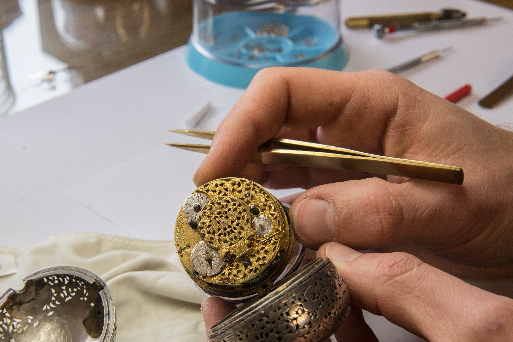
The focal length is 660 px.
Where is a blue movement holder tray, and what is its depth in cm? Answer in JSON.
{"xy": [263, 46], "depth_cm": 41.2}
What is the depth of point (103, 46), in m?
0.446
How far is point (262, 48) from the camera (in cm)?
41.0
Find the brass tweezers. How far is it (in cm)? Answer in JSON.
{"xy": [333, 158], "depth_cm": 25.0}
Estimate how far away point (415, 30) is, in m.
0.449
